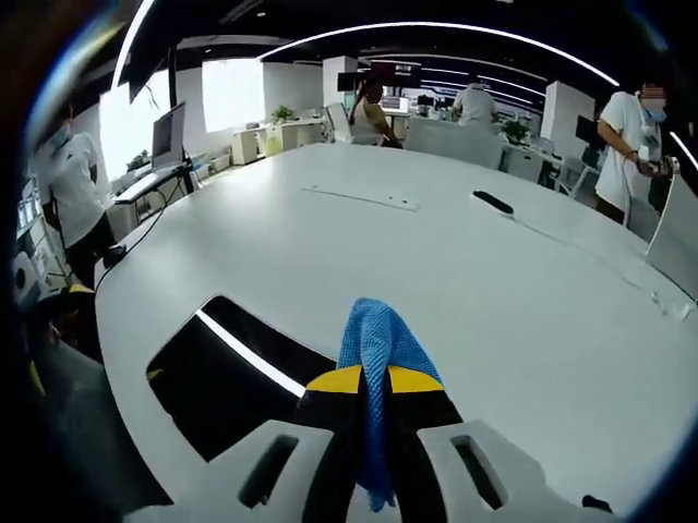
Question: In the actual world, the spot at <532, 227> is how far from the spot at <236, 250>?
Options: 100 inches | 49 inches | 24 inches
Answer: 24 inches

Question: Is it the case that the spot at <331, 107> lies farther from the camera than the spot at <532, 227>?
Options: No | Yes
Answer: Yes

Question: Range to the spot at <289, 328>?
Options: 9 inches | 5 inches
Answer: 9 inches

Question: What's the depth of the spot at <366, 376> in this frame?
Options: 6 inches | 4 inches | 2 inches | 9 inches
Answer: 4 inches

